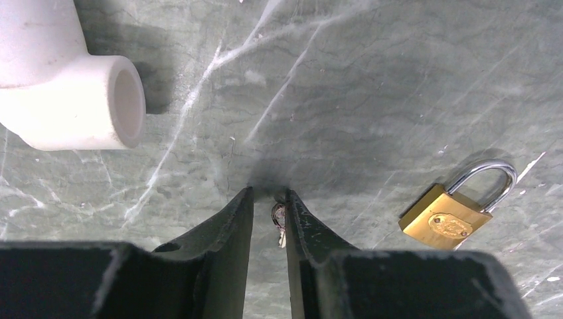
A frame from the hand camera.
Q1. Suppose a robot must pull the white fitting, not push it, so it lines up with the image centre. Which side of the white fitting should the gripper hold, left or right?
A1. right

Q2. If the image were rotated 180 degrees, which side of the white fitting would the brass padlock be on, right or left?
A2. left

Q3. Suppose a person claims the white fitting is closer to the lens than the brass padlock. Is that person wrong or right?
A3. right

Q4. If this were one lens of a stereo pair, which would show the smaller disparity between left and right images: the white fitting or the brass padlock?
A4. the brass padlock

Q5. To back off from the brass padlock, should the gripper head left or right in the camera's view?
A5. left

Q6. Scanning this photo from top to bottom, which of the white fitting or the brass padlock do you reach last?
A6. the brass padlock

